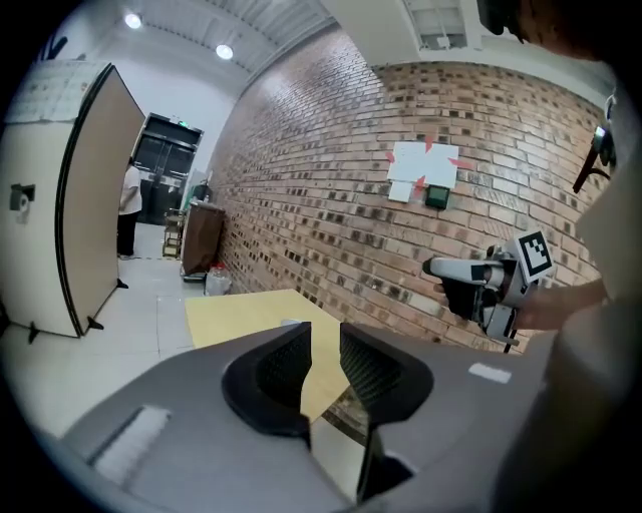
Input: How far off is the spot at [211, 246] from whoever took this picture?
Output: 1.66 m
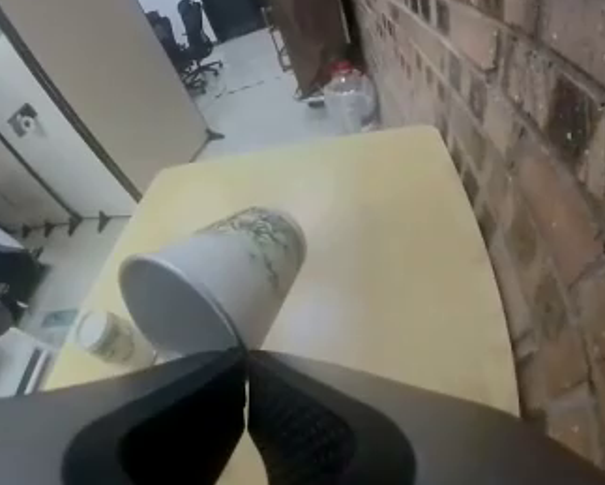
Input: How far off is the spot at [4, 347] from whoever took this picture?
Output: 1.11 m
